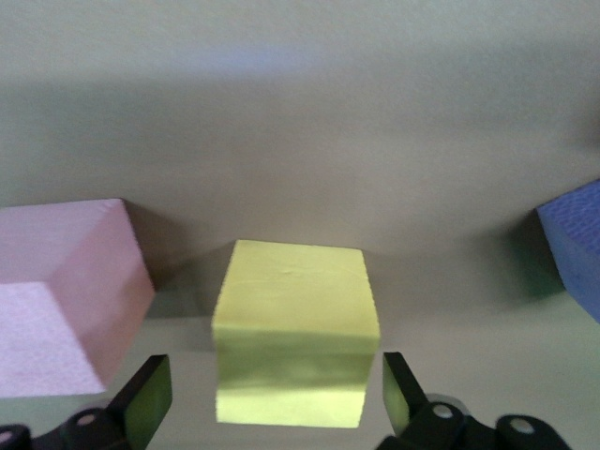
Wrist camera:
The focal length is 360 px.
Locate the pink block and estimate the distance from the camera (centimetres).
x=66, y=291, 12.8 centimeters
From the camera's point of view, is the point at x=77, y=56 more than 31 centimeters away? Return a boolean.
False
